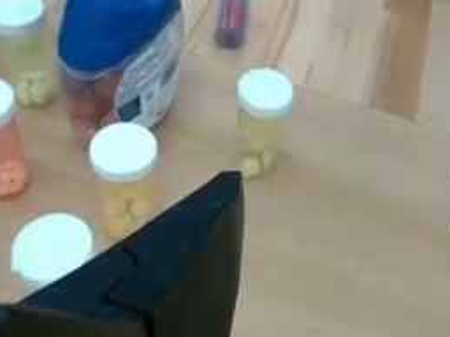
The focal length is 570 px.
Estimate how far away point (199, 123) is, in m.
0.33
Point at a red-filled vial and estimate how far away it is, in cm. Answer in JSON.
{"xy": [231, 30], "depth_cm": 43.0}
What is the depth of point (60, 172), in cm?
28.7
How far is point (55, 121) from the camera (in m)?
0.31
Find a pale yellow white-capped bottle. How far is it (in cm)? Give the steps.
Position in the image: (266, 92)
Edges: (238, 123), (283, 123)
Apparent span = 283 - 238 = 45 px
Real span ≈ 2.2 cm
Depth = focal length * real span / apparent span = 570 * 2.2 / 45 = 27.9 cm
